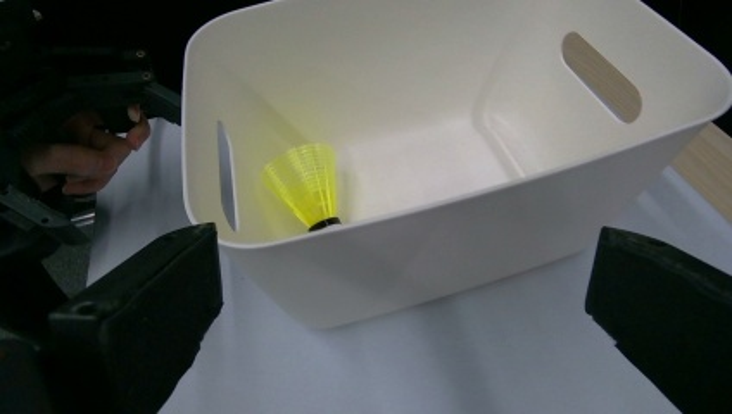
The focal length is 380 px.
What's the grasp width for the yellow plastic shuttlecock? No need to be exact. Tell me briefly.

Approximately 5cm.

